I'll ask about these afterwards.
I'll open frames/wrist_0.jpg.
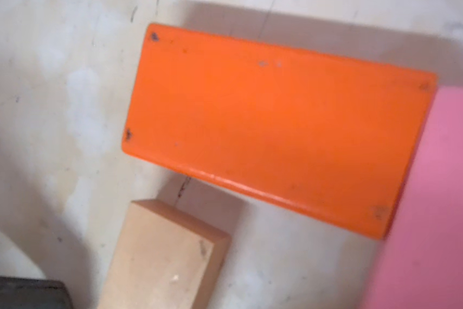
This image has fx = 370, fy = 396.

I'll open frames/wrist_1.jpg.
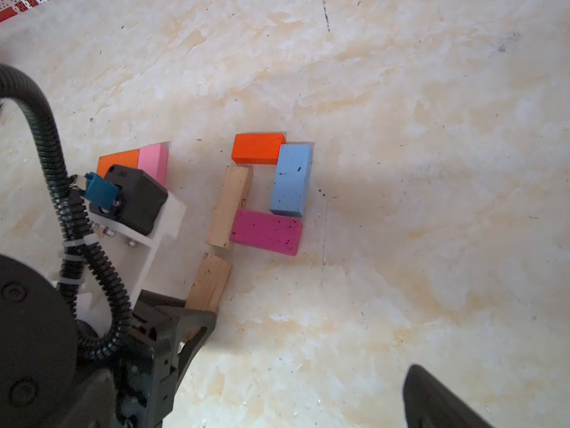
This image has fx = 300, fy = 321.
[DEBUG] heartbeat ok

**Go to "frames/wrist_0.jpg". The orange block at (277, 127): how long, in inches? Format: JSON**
{"value_in": 2.3}

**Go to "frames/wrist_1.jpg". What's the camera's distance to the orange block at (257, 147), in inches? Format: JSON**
{"value_in": 11.3}

